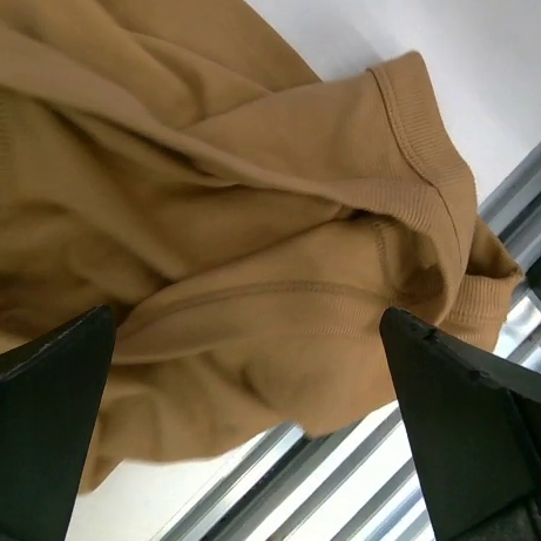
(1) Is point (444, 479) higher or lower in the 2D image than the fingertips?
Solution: lower
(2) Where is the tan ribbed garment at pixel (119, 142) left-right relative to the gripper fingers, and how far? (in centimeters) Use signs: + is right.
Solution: -5.3
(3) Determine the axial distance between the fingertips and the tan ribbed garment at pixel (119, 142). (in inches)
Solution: 2.8
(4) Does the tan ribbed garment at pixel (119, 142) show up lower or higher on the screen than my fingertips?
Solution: higher
